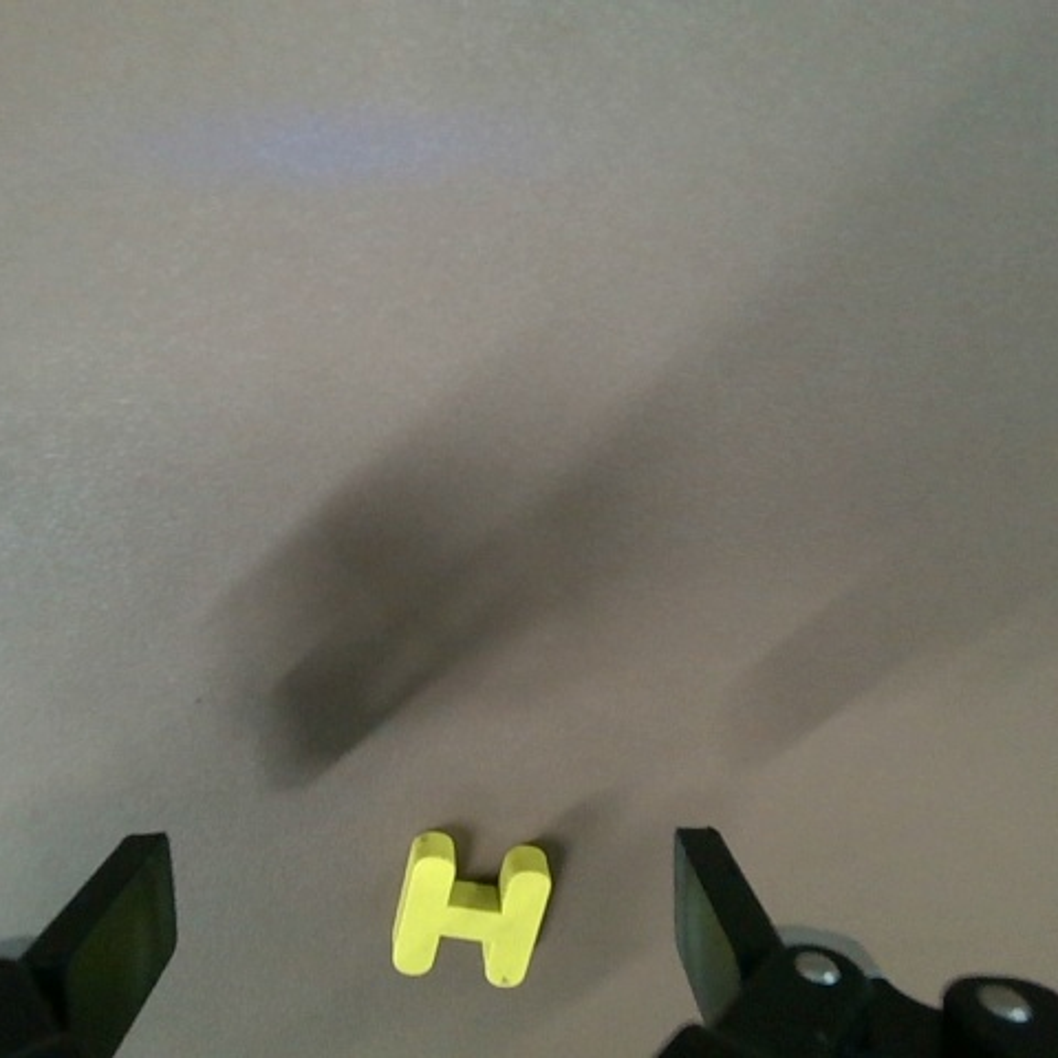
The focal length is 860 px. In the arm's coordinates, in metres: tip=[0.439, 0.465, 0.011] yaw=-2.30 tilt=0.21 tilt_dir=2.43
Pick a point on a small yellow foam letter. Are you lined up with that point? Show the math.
Small yellow foam letter: pixel (439, 904)
Going straight down, the gripper lands at: (428, 797)
Offset right in the image: about 0.002 m
Offset up in the image: about -0.021 m
Image right, in the arm's axes = (cos(yaw), sin(yaw)) = (cos(-2.30), sin(-2.30)) = (-0.666, -0.746)
Image up, in the arm's axes = (-sin(yaw), cos(yaw)) = (0.746, -0.666)
Move = offset right * image right + offset up * image up = 0.002 * (-0.666, -0.746) + (-0.021) * (0.746, -0.666) = (-0.017, 0.012) m
Target = tip + move = (0.439, 0.465) + (-0.017, 0.012) = (0.422, 0.477) m
Distance to move = sqrt((-0.017)^2 + 0.012^2) = 0.021 m
Lined up (within 0.02 m)? 0.021 >= 0.02, so no
